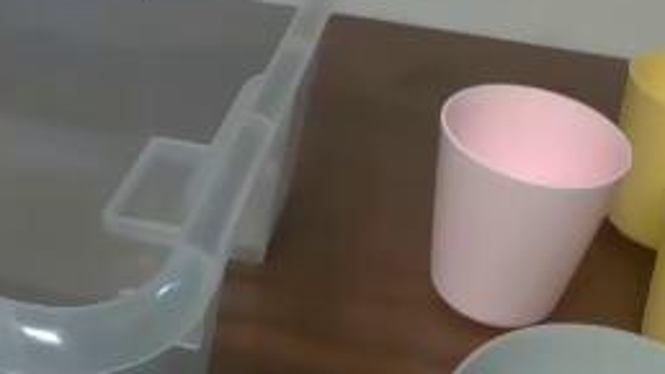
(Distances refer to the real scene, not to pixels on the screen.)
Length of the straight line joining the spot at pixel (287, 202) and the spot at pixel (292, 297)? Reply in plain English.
A straight line from the spot at pixel (287, 202) to the spot at pixel (292, 297) would be 0.068 m long.
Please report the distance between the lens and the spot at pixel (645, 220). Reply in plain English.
The spot at pixel (645, 220) is at a depth of 0.408 m.
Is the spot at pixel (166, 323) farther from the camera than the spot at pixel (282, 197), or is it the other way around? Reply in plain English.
Given the spot at pixel (166, 323) and the spot at pixel (282, 197), the farther one from the lens is the spot at pixel (282, 197).
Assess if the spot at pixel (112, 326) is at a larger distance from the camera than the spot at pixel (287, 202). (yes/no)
No
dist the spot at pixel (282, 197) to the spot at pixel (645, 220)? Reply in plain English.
The distance separating the spot at pixel (282, 197) and the spot at pixel (645, 220) is roughly 0.177 m.
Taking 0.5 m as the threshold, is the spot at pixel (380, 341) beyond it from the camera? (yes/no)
No
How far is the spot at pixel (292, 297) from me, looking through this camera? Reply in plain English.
The camera sees the spot at pixel (292, 297) at a depth of 0.363 m.
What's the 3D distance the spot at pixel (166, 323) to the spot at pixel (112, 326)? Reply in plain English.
Measured in 3D, the distance from the spot at pixel (166, 323) to the spot at pixel (112, 326) is 0.010 m.
